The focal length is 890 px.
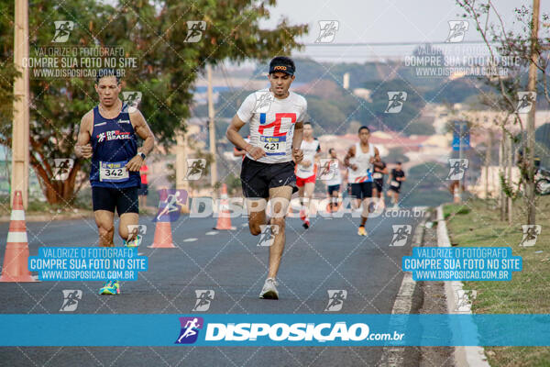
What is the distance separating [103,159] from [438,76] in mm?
7324

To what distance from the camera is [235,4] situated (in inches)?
1117

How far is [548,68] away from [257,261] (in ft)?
15.8

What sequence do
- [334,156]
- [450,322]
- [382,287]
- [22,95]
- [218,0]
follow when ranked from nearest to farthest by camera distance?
[450,322], [382,287], [334,156], [22,95], [218,0]

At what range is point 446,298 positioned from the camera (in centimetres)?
893

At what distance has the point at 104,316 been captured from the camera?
725 cm

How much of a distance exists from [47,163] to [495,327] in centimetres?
2358

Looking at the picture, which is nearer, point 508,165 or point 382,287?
point 382,287

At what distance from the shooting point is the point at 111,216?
8570 millimetres

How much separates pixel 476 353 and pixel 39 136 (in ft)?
80.0

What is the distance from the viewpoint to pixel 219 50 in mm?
29203

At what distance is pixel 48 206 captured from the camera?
26.1 m

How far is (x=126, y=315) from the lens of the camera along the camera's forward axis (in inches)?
290

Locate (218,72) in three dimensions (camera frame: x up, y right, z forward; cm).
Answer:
(456, -231, 3650)

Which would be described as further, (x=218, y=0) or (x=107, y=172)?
(x=218, y=0)

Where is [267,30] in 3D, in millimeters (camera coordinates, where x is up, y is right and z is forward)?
(4931, -252, 28781)

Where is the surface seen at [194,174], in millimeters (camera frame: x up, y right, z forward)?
(181, -1667, 18516)

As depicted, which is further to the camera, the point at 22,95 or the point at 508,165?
the point at 22,95

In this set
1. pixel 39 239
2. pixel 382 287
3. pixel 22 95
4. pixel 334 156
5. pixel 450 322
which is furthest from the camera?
pixel 22 95

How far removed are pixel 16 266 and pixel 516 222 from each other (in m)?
11.1

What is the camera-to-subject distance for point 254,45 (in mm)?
28953

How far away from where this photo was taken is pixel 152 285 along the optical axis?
9.34m

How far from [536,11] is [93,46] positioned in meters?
17.3
